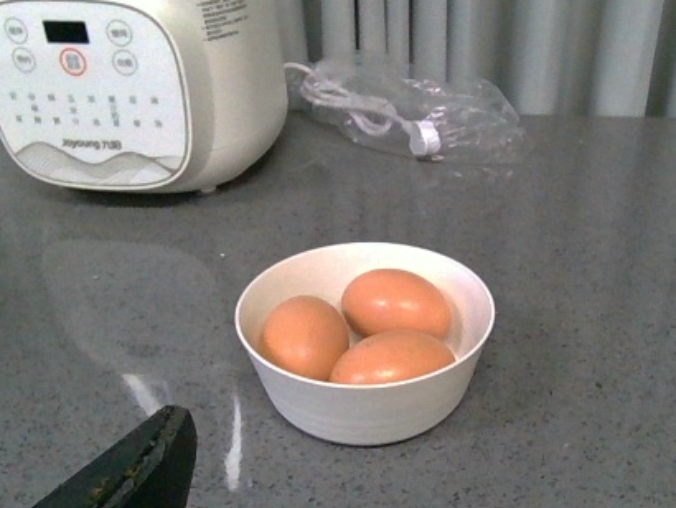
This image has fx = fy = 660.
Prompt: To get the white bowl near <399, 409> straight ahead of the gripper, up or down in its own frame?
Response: Down.

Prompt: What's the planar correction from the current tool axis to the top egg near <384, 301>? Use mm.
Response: 14 mm to the left, then 102 mm down.

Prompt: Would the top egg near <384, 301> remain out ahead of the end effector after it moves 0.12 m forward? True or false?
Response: True.

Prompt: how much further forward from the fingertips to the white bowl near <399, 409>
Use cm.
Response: 13.0 cm.

